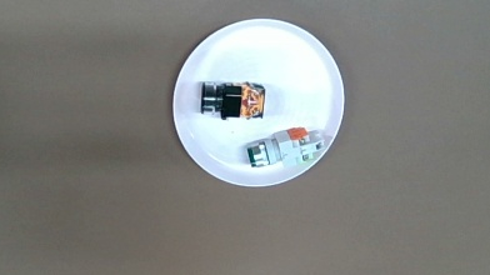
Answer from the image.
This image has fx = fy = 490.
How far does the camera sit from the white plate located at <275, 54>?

0.515 meters.

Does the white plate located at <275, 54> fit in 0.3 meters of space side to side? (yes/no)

Yes.

